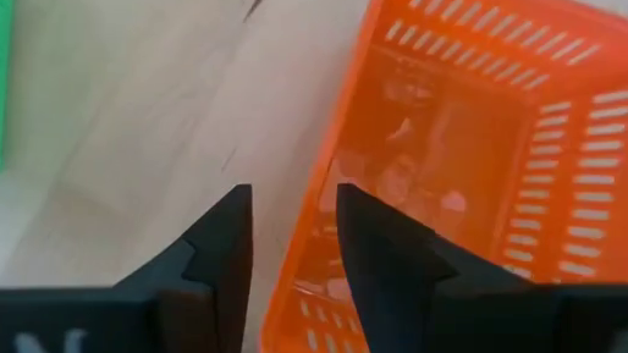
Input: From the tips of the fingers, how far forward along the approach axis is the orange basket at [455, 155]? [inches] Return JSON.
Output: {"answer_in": 3.1}
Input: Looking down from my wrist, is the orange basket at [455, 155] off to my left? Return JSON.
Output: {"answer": false}
